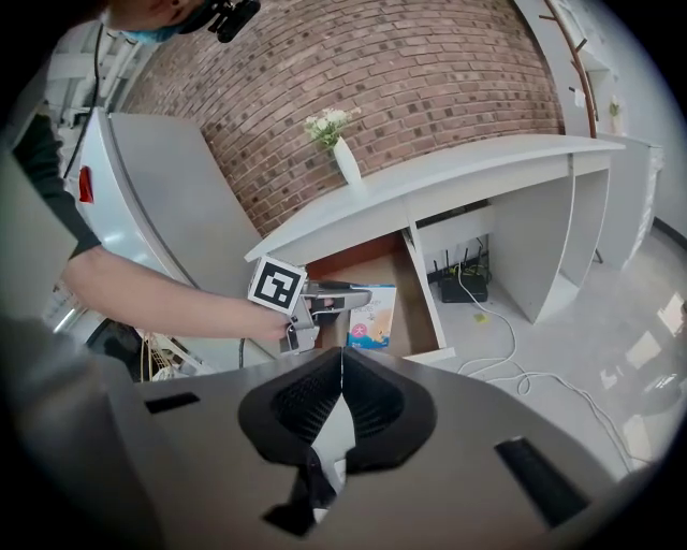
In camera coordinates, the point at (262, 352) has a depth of 671 mm.
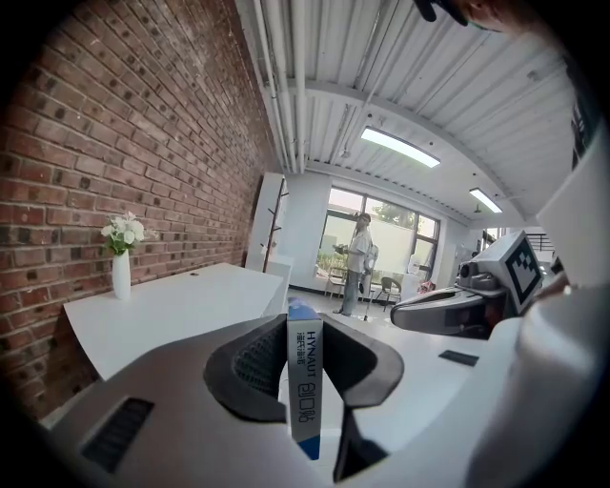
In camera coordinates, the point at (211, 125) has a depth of 656 mm.
